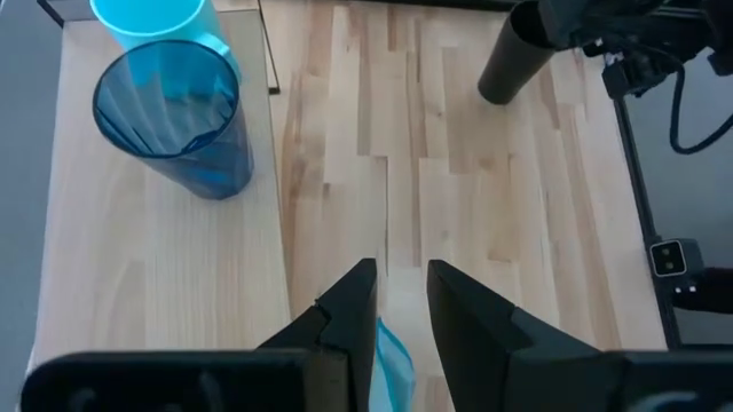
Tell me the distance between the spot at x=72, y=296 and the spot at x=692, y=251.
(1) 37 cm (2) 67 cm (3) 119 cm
(2)
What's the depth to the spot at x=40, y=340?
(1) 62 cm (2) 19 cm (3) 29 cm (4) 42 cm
(3)
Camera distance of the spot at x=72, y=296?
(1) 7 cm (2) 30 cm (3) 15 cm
(2)
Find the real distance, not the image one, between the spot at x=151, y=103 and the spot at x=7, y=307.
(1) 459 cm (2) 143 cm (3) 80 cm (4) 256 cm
(2)
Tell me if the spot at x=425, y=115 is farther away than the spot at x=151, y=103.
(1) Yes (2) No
(1)
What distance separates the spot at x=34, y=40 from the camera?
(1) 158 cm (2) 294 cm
(1)
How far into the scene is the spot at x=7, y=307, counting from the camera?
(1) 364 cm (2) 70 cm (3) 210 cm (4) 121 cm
(4)
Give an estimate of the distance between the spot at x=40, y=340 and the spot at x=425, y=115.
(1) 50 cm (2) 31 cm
(1)
